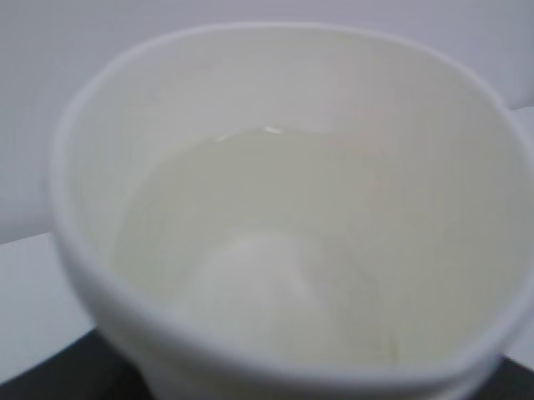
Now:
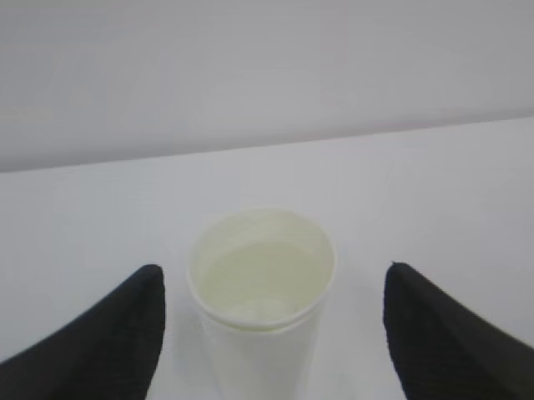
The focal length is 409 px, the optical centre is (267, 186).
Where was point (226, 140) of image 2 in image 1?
[2, 234]
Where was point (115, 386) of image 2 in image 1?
on the gripper
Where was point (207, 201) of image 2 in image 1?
out of view
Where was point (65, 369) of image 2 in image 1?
on the gripper
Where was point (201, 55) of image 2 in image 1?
out of view
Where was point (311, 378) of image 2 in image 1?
out of view
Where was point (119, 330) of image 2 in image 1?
on the gripper
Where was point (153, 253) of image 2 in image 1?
out of view
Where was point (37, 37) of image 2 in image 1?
out of view
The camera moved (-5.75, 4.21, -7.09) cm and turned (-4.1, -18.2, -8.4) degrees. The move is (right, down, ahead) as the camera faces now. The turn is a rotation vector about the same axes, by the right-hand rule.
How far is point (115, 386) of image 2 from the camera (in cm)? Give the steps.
Match in image 1: it moves with the camera, so can't triangulate
Depth by eye ≈ 8.7 cm
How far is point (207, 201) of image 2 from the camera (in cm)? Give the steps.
Match in image 1: out of view, so can't triangulate
Depth by eye ≈ 36.1 cm
